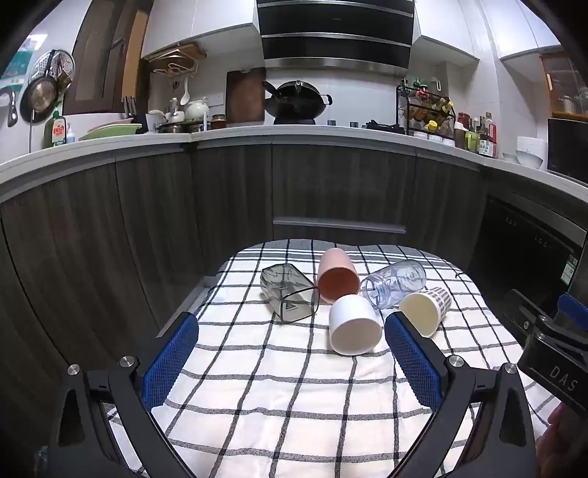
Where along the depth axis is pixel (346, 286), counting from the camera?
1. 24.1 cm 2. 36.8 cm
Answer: 2
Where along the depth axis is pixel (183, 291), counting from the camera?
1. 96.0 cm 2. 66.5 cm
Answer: 1
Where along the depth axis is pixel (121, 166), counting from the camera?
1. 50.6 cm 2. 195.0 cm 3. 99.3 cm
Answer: 1
